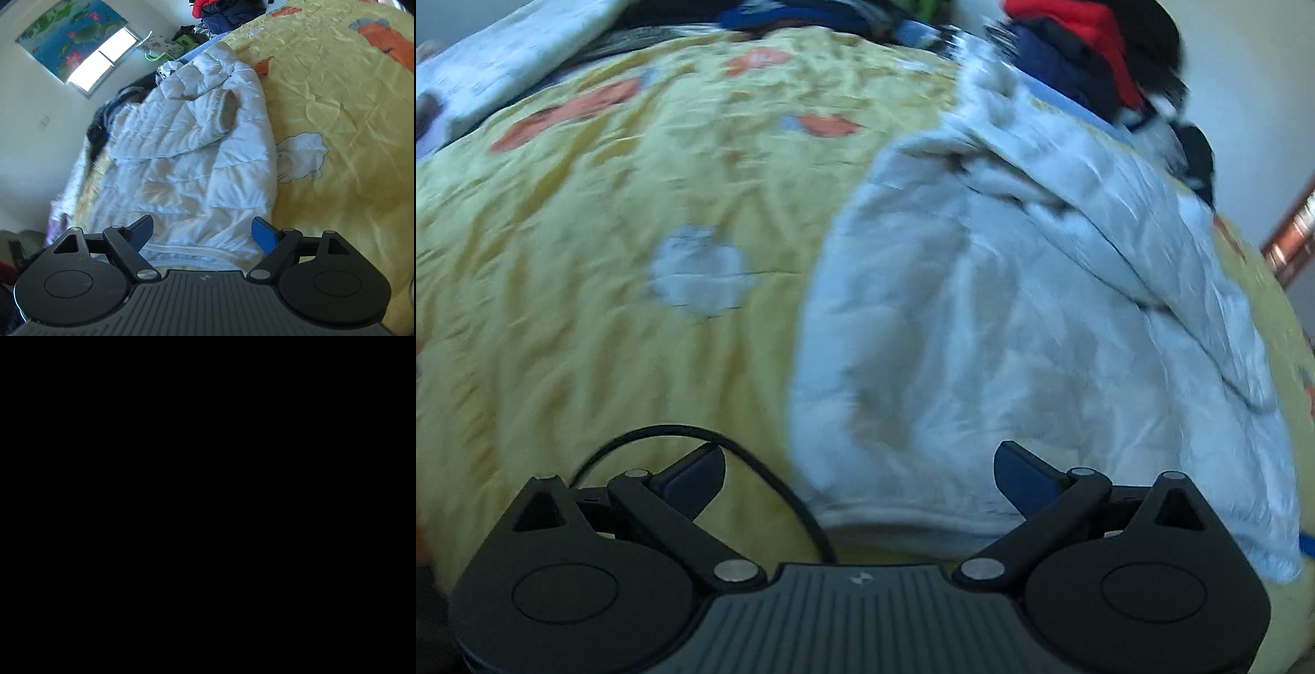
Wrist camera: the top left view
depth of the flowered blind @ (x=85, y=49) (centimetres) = 167.1
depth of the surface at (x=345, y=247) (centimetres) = 6.5
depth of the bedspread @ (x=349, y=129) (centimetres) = 15.3
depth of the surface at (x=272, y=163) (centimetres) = 18.5
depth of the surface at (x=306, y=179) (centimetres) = 16.6
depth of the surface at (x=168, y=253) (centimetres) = 19.5
